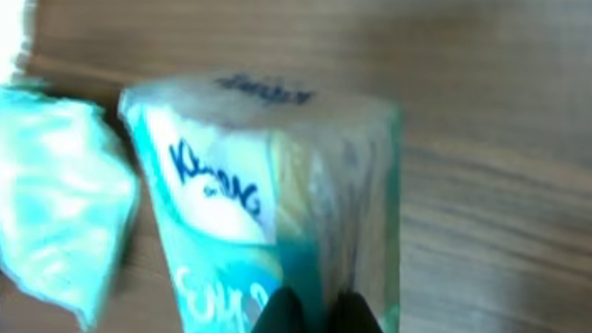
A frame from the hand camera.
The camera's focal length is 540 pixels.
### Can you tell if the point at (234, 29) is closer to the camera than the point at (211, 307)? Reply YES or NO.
NO

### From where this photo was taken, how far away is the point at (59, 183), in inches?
10.1

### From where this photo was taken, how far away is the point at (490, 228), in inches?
8.5

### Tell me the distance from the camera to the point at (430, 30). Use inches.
8.0

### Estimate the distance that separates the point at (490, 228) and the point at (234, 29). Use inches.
5.3

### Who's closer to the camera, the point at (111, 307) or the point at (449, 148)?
point at (449, 148)

